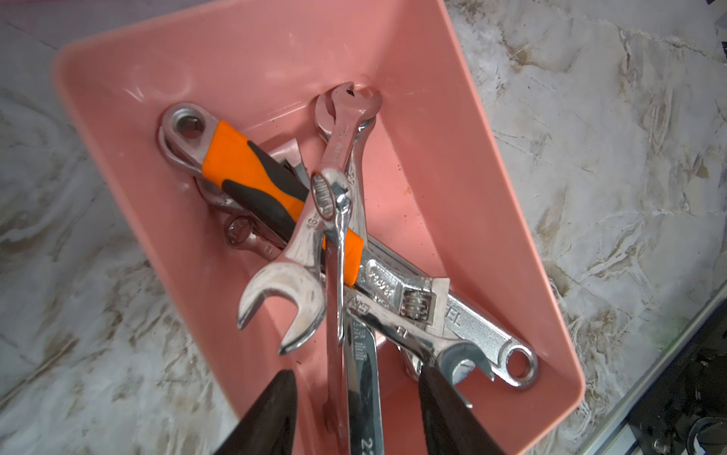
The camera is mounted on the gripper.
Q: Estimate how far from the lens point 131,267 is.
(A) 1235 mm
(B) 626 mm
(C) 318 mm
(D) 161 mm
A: (D) 161 mm
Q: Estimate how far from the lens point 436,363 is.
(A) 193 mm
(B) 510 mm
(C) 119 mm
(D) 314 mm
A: (C) 119 mm
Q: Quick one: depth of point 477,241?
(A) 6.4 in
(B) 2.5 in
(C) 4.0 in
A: (A) 6.4 in
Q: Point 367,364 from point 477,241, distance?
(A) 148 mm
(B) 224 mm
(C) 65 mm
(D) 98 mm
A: (D) 98 mm
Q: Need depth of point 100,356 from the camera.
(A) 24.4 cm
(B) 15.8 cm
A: (B) 15.8 cm
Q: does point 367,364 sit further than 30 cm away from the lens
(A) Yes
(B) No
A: (B) No
